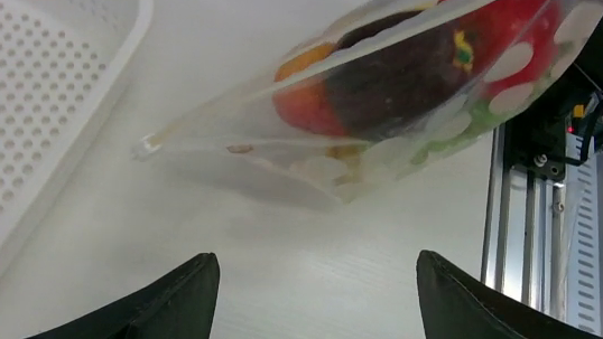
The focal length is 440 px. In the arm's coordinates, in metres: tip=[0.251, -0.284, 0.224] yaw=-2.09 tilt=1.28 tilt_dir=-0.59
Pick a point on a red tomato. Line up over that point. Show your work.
Red tomato: pixel (515, 16)
Spot straight below the gripper: (255, 334)
Gap right in the picture ≈ 0.085 m
Gap up in the picture ≈ 0.113 m
Picture right, in the arm's axes = (cos(yaw), sin(yaw)) = (cos(-2.09), sin(-2.09)) = (-0.496, -0.868)
Picture up, in the arm's axes = (-sin(yaw), cos(yaw)) = (0.868, -0.496)
Move = gap right × picture right + gap up × picture up = 0.085 × (-0.496, -0.868) + 0.113 × (0.868, -0.496) = (0.056, -0.130) m
Target = tip + move = (0.251, -0.284) + (0.056, -0.130) = (0.307, -0.414) m
Length of the move = √(0.056² + (-0.130)²) = 0.142 m
Lined up before moving (within 0.02 m)? 0.142 ≥ 0.02, so no
